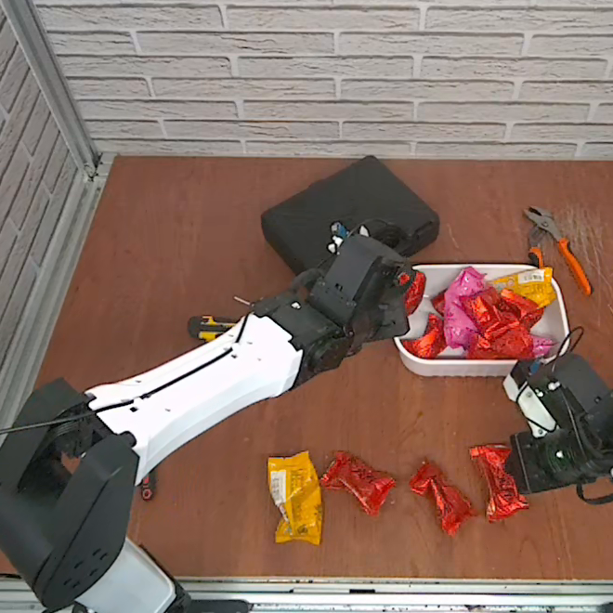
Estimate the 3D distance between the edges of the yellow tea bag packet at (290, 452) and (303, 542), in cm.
10.5
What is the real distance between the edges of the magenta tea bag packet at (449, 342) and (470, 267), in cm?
11.4
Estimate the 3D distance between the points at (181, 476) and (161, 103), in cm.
63.3
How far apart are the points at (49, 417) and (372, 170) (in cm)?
77.2
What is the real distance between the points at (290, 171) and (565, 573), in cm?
76.3
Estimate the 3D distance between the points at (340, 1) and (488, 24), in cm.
23.4
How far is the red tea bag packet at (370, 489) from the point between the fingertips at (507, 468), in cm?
17.6
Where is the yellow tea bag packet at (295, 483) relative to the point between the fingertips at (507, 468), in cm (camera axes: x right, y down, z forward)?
-26.3, 0.4, -3.8
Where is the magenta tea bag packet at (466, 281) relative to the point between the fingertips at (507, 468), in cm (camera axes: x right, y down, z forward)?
-3.4, -22.5, 13.1
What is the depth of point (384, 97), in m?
1.17
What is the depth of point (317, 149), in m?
1.25
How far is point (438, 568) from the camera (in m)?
0.81
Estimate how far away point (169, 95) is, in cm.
116.2
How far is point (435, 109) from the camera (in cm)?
118.4
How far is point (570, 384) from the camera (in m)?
0.67
